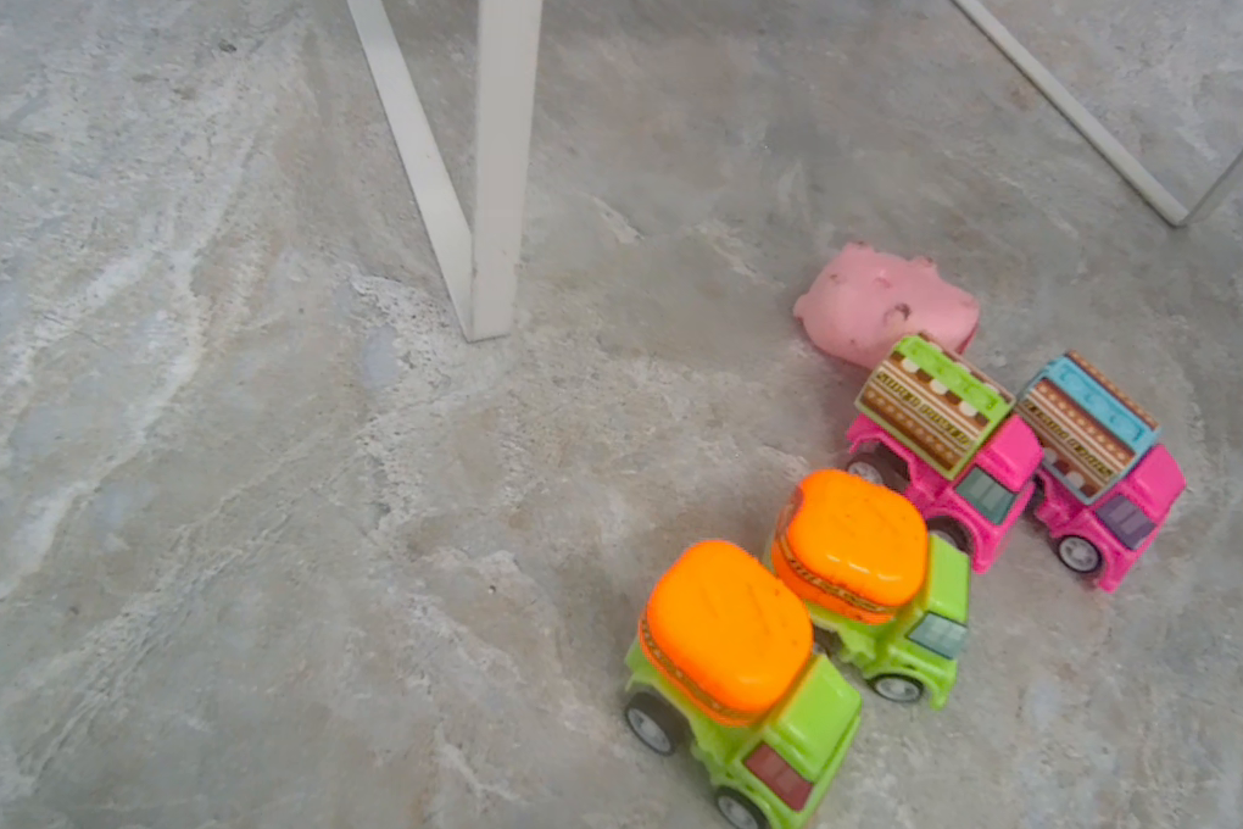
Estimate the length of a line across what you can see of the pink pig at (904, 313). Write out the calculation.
Actual span ≈ 4.6 cm
Endpoints: (807, 292), (975, 330)
Span in pixels = √((975 − 807)² + (330 − 292)²) = 172 px
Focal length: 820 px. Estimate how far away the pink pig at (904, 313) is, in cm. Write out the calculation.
Depth = focal length × actual span / span in pixels = 820 × 4.6 / 172 = 21.9 cm
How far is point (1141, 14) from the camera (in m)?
0.439
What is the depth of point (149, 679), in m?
0.159
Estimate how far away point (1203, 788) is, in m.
0.191
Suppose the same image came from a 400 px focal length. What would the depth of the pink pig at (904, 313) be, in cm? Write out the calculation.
Depth = focal length × actual span / span in pixels = 400 × 4.6 / 172 = 10.7 cm
